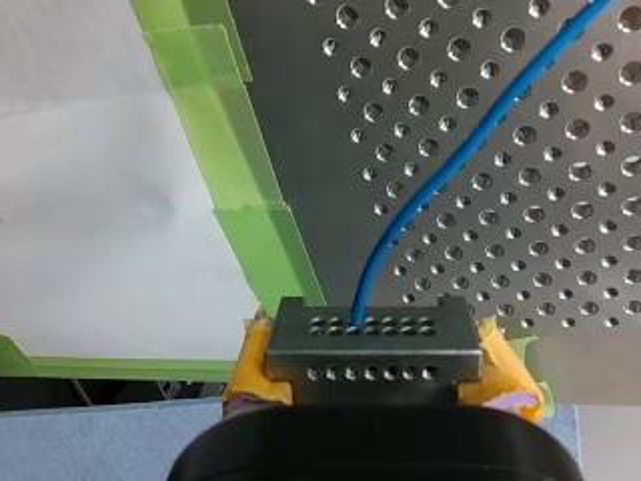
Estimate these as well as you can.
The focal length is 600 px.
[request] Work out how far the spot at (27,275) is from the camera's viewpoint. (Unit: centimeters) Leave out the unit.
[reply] 43.0
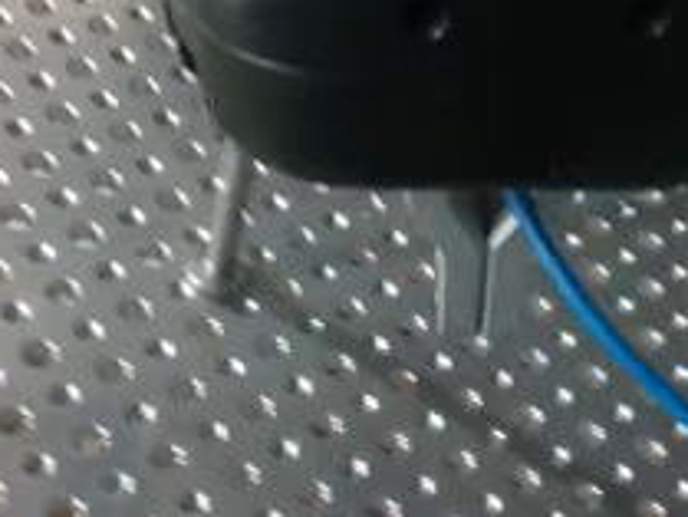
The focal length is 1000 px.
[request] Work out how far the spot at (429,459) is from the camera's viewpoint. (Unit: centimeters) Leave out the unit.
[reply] 28.8
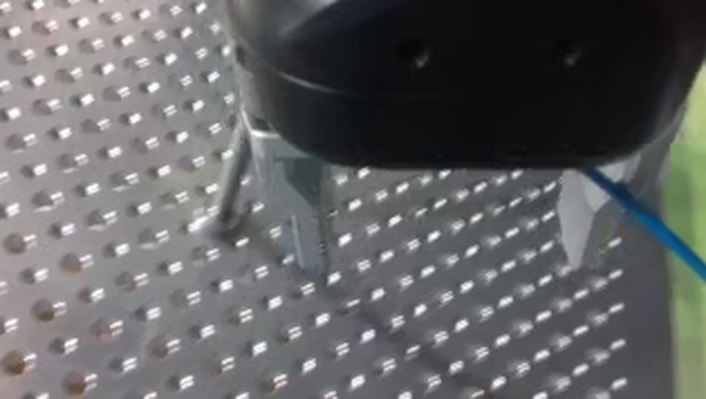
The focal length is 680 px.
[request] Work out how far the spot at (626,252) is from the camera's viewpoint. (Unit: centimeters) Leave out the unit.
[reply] 35.0
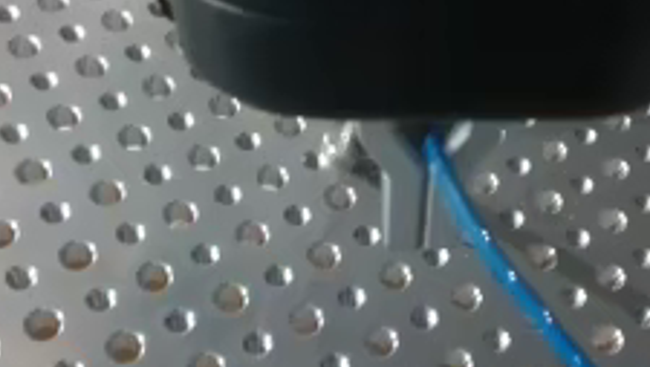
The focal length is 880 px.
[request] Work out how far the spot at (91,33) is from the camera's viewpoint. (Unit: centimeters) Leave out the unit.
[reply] 26.8
